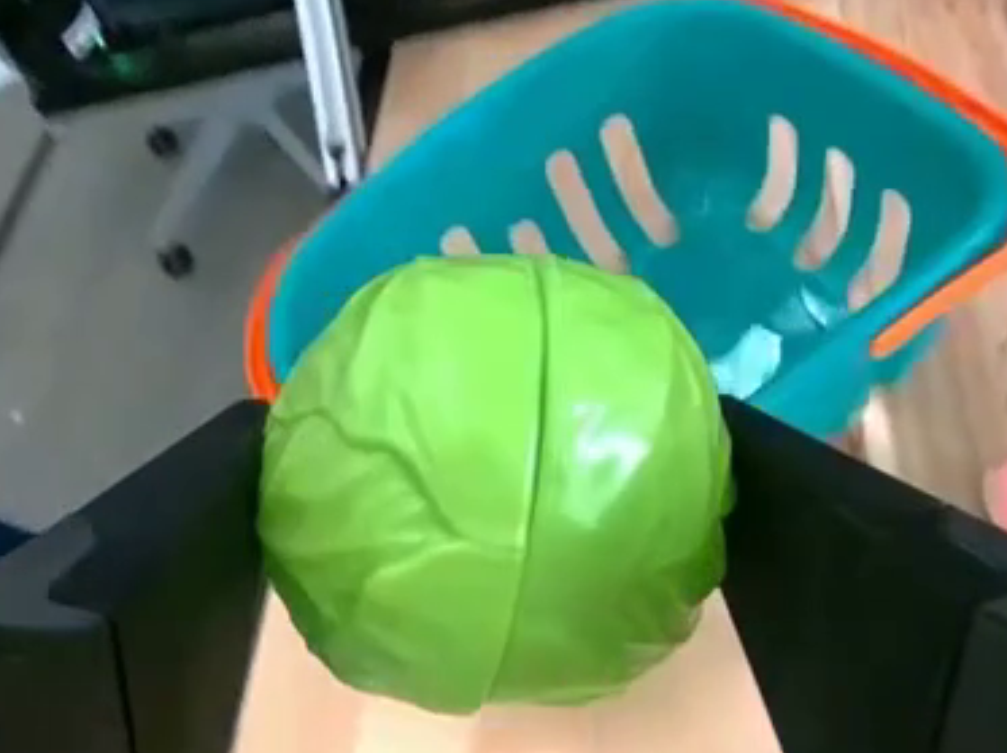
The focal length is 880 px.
- vertically in the picture, does the tupperware seen at (935, 122) go down or up to reach the green cabbage seen at (495, 473)?
- down
- Is the width of the green cabbage seen at (495, 473) smaller than 10 centimetres? (yes/no)
- yes
- Would a person carrying the tupperware seen at (935, 122) over to the green cabbage seen at (495, 473) have to move it toward the right or the left side of the photo?
- left
- Measured from the camera, is the tupperware seen at (935, 122) closer or farther than the green cabbage seen at (495, 473)?
- farther
